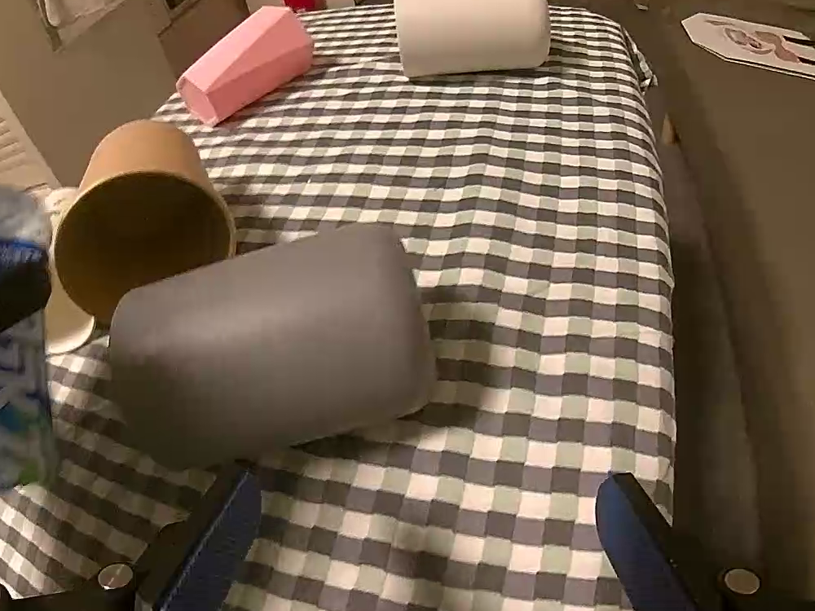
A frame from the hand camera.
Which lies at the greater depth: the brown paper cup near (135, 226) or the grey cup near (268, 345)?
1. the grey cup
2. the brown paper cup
2.
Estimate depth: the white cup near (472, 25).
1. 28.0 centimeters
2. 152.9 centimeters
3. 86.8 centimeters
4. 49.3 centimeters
1.
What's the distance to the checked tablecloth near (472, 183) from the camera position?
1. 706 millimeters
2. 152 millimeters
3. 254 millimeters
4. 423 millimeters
3.
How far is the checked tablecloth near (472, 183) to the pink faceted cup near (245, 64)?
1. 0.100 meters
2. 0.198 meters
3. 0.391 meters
2.
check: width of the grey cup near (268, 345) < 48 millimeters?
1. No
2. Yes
1.
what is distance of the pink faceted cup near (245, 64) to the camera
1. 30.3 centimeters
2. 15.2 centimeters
1.
